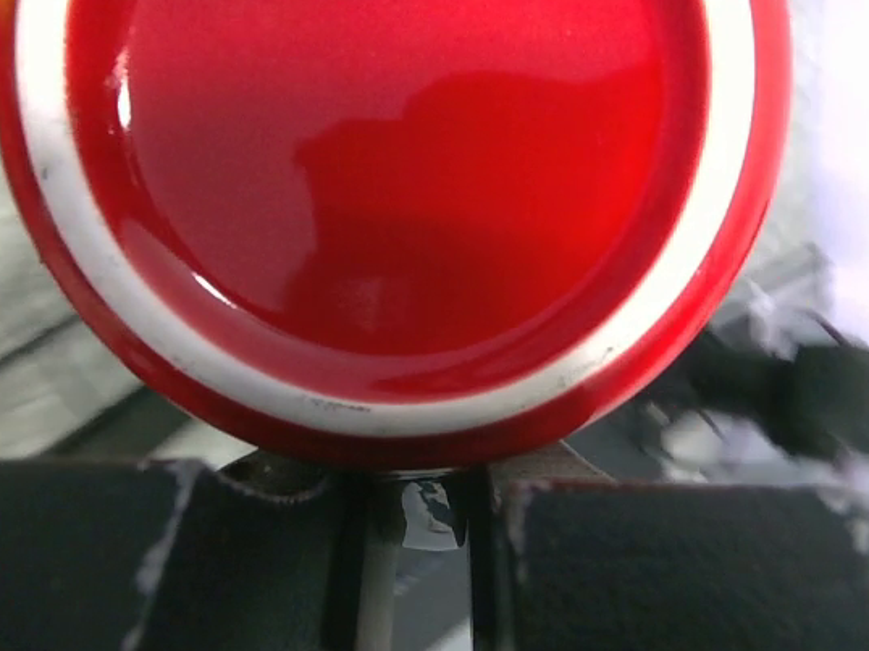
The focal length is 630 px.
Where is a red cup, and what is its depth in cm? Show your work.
Pixel: (396, 178)
Edge pixels: (10, 179), (772, 179)
Size in the image = 772 − 10 = 762 px
Actual size ≈ 8.8 cm
Depth = focal length × actual size ÷ size in the image = 630 × 8.8 ÷ 762 = 7.3 cm
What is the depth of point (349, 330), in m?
0.078
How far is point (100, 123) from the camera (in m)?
0.074
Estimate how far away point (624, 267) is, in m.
0.076
